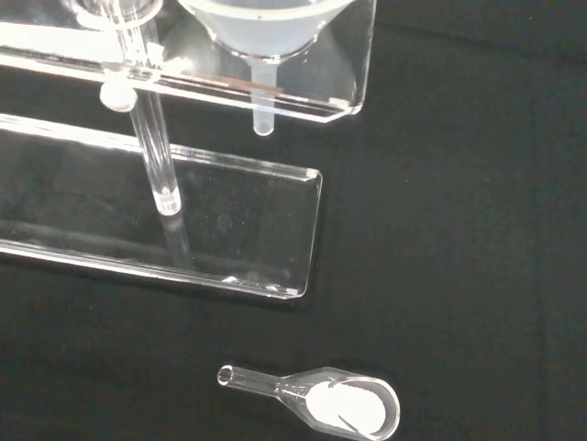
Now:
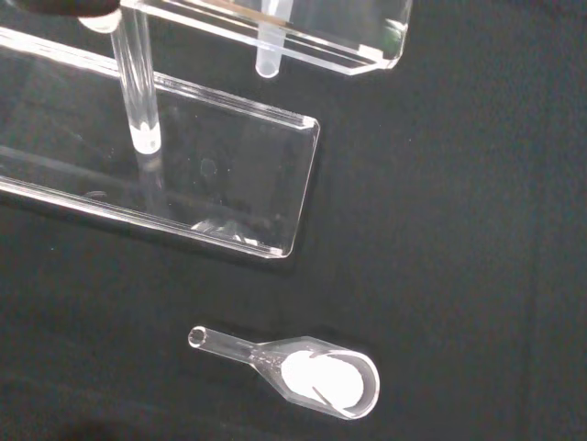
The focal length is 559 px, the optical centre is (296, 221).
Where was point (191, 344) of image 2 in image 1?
[220, 382]
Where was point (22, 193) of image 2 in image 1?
[62, 260]
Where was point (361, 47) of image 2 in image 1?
[331, 99]
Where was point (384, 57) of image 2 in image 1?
[349, 105]
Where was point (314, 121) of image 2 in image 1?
[316, 172]
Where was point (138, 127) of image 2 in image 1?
[160, 192]
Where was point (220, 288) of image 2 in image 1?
[244, 330]
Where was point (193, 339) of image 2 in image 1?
[221, 377]
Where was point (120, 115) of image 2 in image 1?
[144, 184]
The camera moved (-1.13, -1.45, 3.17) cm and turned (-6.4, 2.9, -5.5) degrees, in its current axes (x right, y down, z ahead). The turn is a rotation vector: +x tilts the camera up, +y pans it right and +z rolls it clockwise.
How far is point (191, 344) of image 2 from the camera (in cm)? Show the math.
In image 1: (220, 382)
Lens distortion: small
Without the rotation = (220, 382) rotated by (6.4, -2.9, 5.5) degrees = (181, 308)
Shift in y = 308 − 344 = -36 px
Pixels from centre = 308 − 221 = 87 px
Depth = (focal length × move down − pixels from centre × move ahead) / shift = (559 × (-1.45) − 87 × 3.17) / (-36) = (-810.55 − 275.79) / (-36) = -1086.34 / (-36) = 30.2 cm
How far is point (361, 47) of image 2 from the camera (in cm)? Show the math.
In image 1: (331, 99)
Lens distortion: small
Without the rotation = (331, 99) rotated by (6.4, -2.9, 5.5) degrees = (318, 35)
Shift in x = 318 − 361 = -43 px
Pixels from centre = 318 − 296 = 22 px
Depth = (focal length × move right − pixels from centre × move ahead) / shift = (559 × (-1.13) − 22 × 3.17) / (-43) = (-631.67 − 69.74) / (-43) = -701.41 / (-43) = 16.3 cm
